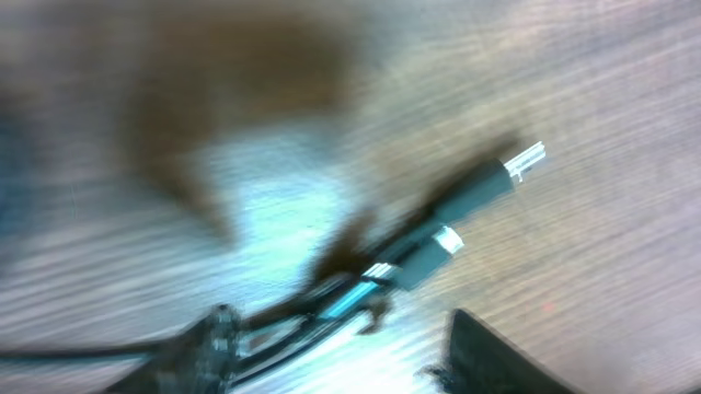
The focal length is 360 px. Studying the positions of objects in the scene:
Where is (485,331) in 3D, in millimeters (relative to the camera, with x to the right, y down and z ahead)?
(31, 30, 78)

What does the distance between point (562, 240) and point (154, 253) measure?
0.156 meters

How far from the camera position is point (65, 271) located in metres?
0.101

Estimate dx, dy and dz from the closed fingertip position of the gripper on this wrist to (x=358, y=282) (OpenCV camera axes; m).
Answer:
(0.004, -0.004, 0.032)

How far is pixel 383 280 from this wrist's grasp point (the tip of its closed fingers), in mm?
37

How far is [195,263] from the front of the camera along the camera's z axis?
11.0cm

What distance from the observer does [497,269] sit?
148 millimetres

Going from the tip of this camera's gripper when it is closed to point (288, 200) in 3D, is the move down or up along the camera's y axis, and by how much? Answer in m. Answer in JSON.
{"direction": "up", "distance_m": 0.033}

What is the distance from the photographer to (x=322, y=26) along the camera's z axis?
0.088m

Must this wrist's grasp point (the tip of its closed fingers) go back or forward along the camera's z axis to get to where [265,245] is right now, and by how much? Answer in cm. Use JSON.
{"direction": "forward", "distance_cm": 1.9}

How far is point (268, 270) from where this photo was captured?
0.119 meters

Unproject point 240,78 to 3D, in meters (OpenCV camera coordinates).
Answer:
(-0.027, -0.029, 0.089)

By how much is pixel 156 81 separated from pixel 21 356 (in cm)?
9.8

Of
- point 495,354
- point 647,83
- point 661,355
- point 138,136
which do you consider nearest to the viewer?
point 495,354

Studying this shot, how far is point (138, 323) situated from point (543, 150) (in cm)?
15.0

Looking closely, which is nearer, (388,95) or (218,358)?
(218,358)

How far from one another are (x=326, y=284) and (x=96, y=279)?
71mm

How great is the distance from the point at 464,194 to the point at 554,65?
49mm

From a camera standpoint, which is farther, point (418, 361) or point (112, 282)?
point (418, 361)

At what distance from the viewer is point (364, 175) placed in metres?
0.111

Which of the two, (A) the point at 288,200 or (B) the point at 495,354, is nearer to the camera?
(B) the point at 495,354

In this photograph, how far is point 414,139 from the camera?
110 mm

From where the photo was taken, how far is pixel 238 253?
0.113 m

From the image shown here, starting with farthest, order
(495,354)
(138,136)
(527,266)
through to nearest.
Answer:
(527,266) → (138,136) → (495,354)

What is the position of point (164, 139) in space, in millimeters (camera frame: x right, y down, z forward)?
(-47, -14, 91)

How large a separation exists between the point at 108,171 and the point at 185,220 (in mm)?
23

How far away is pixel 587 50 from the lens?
111 millimetres
